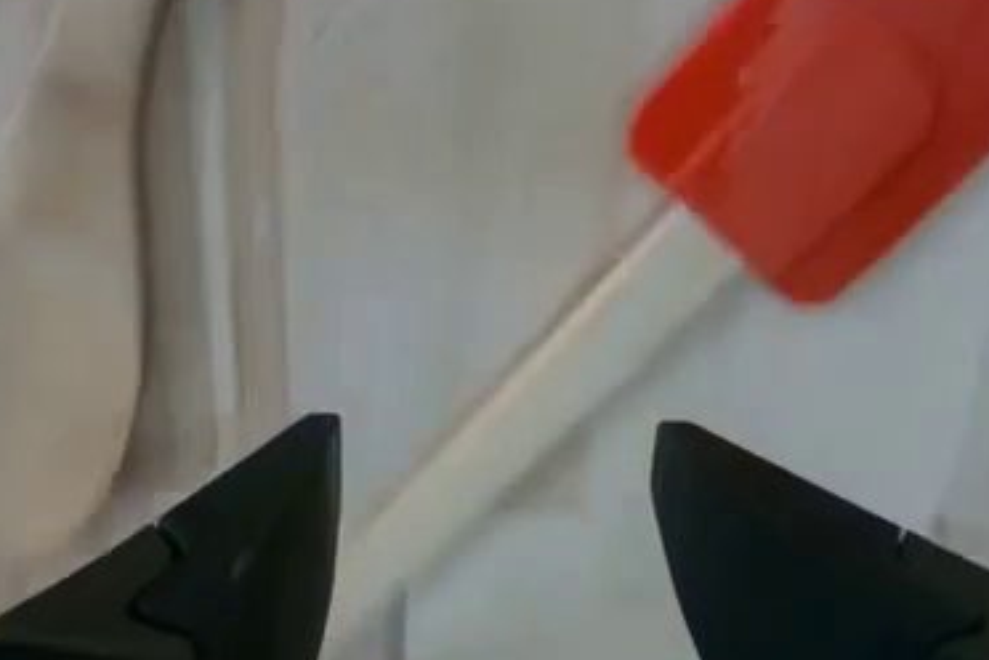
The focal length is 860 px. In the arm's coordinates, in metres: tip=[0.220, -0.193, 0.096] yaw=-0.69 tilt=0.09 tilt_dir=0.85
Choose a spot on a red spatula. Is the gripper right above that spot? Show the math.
Red spatula: at (876, 73)
Spot straight below the gripper: (458, 295)
Gap right in the image ≈ 0.082 m
Gap up in the image ≈ 0.050 m
Image right, in the arm's axes = (cos(yaw), sin(yaw)) = (cos(-0.69), sin(-0.69)) = (0.771, -0.637)
Image up, in the arm's axes = (-sin(yaw), cos(yaw)) = (0.637, 0.771)
Move = gap right × image right + gap up × image up = 0.082 × (0.771, -0.637) + 0.050 × (0.637, 0.771) = (0.095, -0.014) m
Target = tip + move = (0.220, -0.193) + (0.095, -0.014) = (0.315, -0.207) m
Length of the move = √(0.095² + (-0.014)²) = 0.096 m
Lined up (within 0.02 m)? 0.096 ≥ 0.02, so no
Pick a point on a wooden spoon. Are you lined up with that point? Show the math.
Wooden spoon: at (11, 365)
Spot straight below the gripper: (458, 295)
Gap right in the image ≈ -0.111 m
Gap up in the image ≈ -0.019 m
Image right, in the arm's axes = (cos(yaw), sin(yaw)) = (cos(-0.69), sin(-0.69)) = (0.771, -0.637)
Image up, in the arm's axes = (-sin(yaw), cos(yaw)) = (0.637, 0.771)
Move = gap right × image right + gap up × image up = -0.111 × (0.771, -0.637) + (-0.019) × (0.637, 0.771) = (-0.098, 0.056) m
Target = tip + move = (0.220, -0.193) + (-0.098, 0.056) = (0.122, -0.137) m
Length of the move = √((-0.098)² + 0.056²) = 0.113 m
Lined up (within 0.02 m)? 0.113 ≥ 0.02, so no
